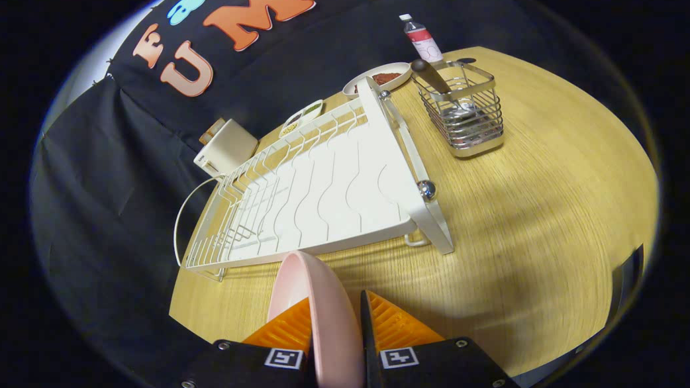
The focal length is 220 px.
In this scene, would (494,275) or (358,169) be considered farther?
(358,169)

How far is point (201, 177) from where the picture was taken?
2.953ft

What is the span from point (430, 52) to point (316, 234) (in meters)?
0.516

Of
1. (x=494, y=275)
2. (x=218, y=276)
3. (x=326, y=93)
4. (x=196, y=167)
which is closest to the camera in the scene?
(x=494, y=275)

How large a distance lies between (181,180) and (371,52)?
0.999m

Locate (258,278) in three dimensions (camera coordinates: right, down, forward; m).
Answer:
(-0.125, 0.139, 0.274)

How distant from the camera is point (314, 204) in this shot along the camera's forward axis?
30.8cm

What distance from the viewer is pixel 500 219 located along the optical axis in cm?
16.0

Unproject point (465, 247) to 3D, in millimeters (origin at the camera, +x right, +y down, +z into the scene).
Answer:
(107, 53, 164)

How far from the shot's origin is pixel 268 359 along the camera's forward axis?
54mm

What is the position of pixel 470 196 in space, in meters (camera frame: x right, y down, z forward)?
(0.125, 0.001, 0.191)

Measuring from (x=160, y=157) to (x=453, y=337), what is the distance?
46.94 inches

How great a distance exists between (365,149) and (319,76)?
48.6 centimetres

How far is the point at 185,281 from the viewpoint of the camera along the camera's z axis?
1.370 ft

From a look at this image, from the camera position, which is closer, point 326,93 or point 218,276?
point 218,276

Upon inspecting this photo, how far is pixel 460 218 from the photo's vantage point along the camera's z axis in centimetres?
18.3

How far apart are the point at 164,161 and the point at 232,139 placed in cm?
52.5

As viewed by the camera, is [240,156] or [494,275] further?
[240,156]

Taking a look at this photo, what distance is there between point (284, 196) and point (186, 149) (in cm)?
86.2

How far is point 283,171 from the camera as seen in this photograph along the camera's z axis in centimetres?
42.8

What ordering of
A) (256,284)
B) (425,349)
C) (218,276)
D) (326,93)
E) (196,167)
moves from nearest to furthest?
(425,349)
(256,284)
(218,276)
(326,93)
(196,167)

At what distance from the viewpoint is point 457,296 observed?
14.3cm

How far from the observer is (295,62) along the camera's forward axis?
57.3cm
